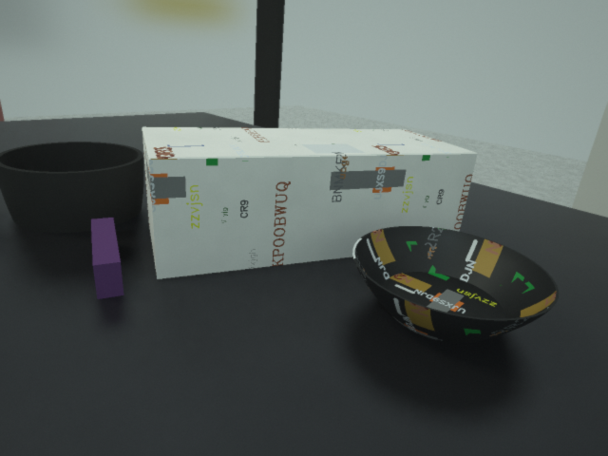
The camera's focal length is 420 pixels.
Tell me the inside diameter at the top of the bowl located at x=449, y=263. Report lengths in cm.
10.5 centimeters
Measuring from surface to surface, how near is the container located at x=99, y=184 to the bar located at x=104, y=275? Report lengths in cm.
2.8 centimeters
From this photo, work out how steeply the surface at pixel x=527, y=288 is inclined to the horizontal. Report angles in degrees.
54°
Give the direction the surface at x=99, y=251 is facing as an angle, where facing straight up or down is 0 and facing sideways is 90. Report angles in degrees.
0°
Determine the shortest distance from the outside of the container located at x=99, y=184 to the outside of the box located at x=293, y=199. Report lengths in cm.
1.2 centimeters
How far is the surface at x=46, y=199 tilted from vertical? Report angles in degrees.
4°
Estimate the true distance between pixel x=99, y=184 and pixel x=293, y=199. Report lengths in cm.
14.2 centimeters
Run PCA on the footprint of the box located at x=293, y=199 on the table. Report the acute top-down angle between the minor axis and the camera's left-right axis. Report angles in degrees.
67°
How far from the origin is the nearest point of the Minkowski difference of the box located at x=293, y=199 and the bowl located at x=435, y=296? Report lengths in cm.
1.8 centimeters
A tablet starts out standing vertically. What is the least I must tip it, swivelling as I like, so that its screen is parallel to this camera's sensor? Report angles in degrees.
23°
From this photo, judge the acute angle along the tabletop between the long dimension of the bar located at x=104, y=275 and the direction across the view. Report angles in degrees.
65°
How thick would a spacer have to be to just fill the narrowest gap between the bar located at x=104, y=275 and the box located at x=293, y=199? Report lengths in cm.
1.9 centimeters
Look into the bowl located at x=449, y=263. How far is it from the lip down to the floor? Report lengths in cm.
2.5 centimeters
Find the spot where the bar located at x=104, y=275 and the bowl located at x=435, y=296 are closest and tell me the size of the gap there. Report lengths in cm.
12.6 centimeters
